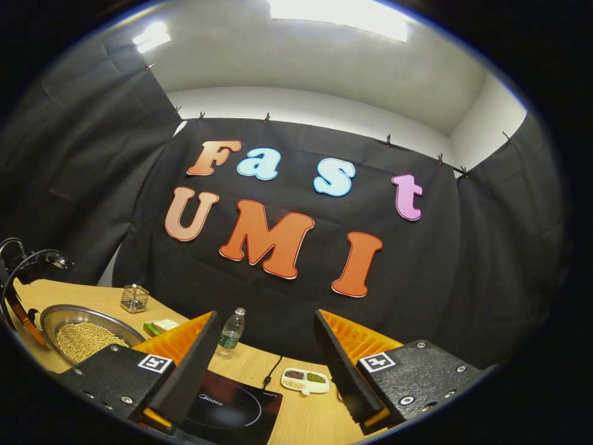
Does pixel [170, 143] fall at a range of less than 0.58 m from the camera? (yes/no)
No.
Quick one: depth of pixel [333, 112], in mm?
Roughly 1794 mm from the viewpoint.
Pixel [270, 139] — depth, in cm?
Around 90.9 cm.
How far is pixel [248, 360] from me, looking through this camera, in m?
0.493 m or so.
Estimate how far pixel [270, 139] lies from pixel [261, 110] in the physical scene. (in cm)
Roughly 128.4 cm.
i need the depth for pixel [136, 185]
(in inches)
It's 30.7 in away.
